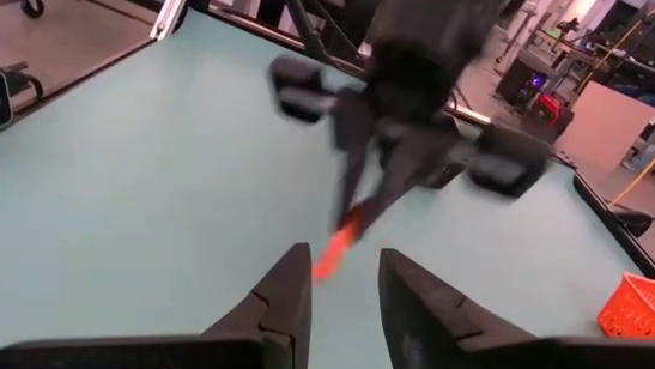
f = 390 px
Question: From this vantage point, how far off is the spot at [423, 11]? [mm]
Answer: 218 mm.

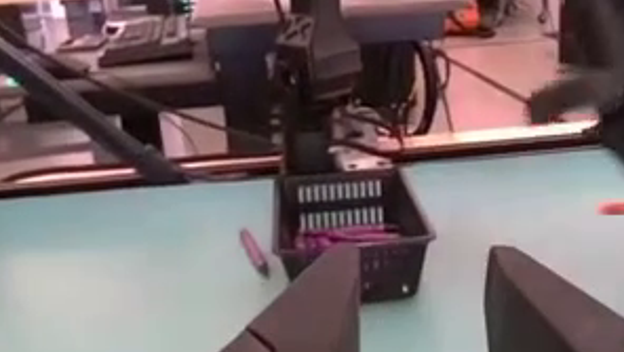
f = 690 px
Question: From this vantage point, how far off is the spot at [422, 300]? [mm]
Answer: 491 mm.

